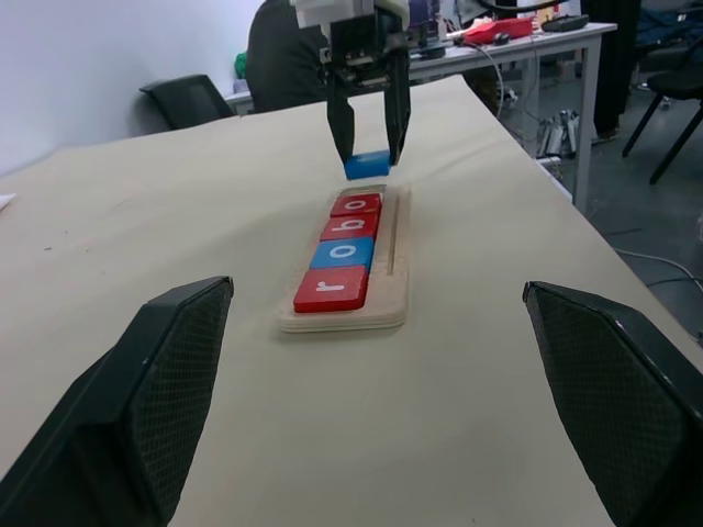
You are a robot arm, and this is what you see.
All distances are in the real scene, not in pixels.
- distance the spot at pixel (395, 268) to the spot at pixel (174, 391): 14.7 centimeters
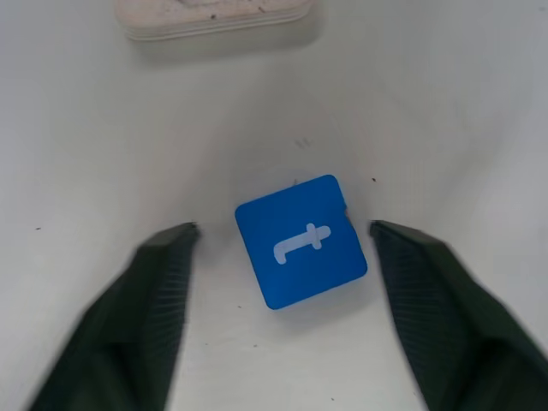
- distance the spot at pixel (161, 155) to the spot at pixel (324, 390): 8.3 centimeters
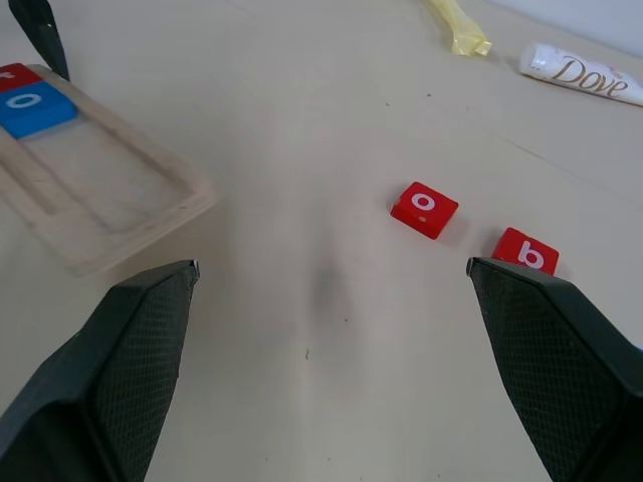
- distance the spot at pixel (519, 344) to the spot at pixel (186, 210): 13.4 centimeters
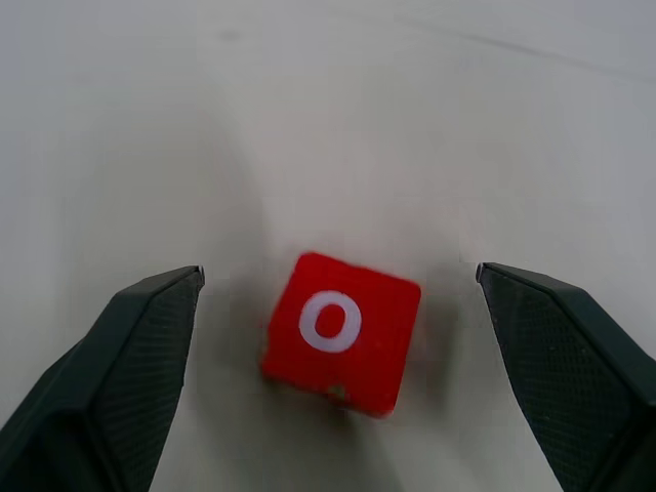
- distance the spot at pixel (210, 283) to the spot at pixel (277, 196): 3.2 centimeters
